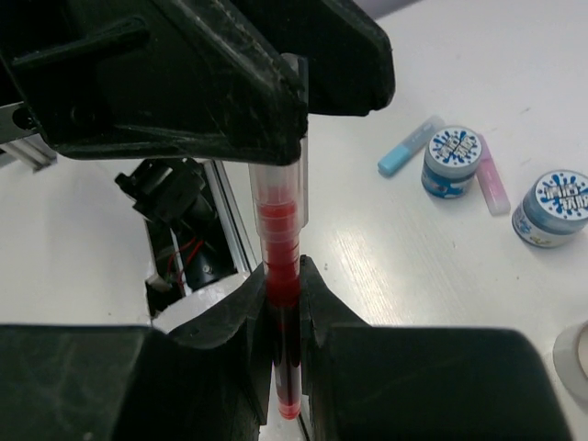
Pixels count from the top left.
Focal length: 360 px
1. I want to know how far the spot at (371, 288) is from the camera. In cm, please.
The spot at (371, 288) sits about 43.8cm away.
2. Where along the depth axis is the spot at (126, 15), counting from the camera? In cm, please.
7.0cm from the camera.
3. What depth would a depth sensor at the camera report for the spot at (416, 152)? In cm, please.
Maybe 50.7cm.
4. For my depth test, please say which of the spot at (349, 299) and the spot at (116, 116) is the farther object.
The spot at (349, 299), it's more distant.
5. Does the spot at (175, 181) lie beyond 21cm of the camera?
Yes
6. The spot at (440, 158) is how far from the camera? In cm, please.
41.9cm or so.
